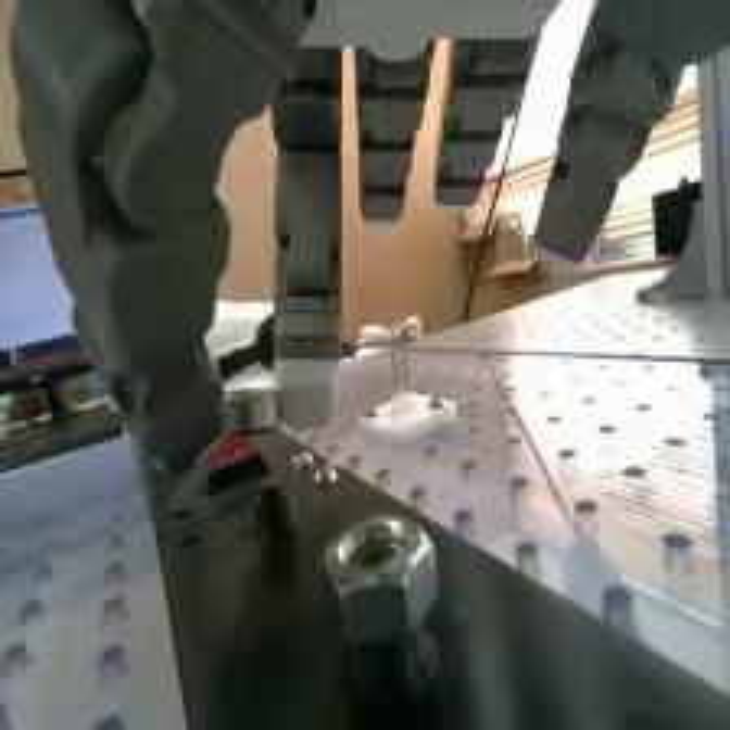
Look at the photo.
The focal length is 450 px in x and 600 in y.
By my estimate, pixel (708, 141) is 36 cm from the camera.
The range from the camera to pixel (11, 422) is 106 cm.
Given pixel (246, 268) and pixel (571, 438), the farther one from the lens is pixel (246, 268).
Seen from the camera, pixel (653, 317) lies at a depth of 34 cm.
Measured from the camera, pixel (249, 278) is 247 cm away.
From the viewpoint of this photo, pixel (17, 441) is 79 cm away.
